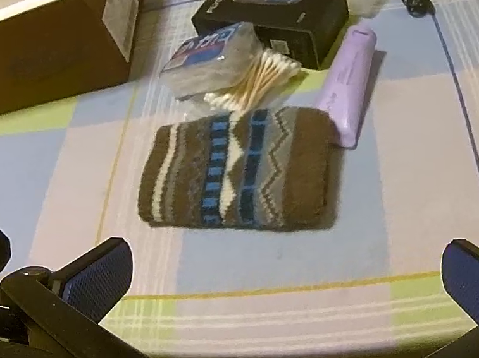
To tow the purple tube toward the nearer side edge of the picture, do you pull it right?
Yes

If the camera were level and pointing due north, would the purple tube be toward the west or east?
East

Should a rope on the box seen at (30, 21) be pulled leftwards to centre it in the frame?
No

